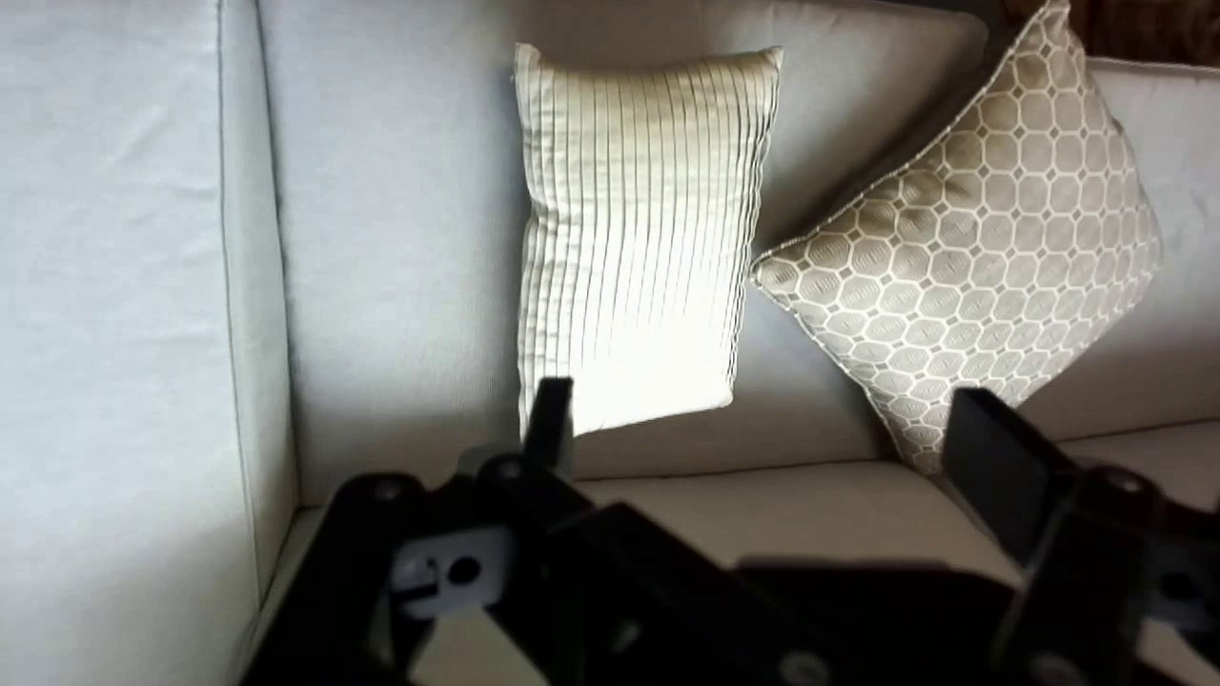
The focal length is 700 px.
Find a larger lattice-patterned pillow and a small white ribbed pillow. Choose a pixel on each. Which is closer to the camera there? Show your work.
Larger lattice-patterned pillow: pixel (991, 248), depth ~ 80.1 cm
Small white ribbed pillow: pixel (640, 239), depth ~ 69.0 cm
Depths: 69.0 < 80.1
Closer to the camera: small white ribbed pillow
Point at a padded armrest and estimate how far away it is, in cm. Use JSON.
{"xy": [115, 332], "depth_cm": 64.0}
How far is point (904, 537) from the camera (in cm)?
87.3
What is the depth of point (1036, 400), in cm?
110.6
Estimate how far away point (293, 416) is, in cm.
76.1
